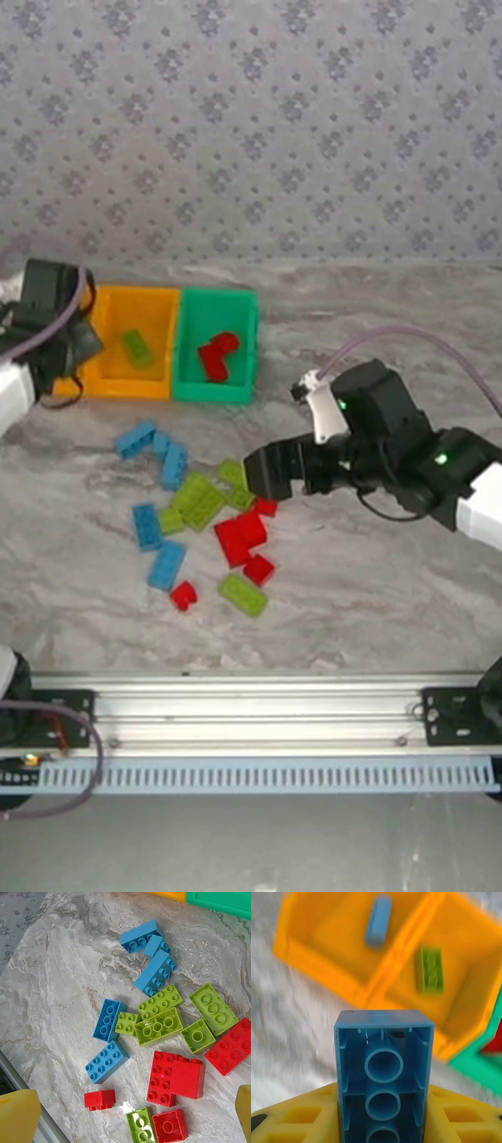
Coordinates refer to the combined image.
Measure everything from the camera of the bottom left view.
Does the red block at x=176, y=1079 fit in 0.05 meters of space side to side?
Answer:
yes
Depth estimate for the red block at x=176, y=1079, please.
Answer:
It's about 25.0 centimeters away.
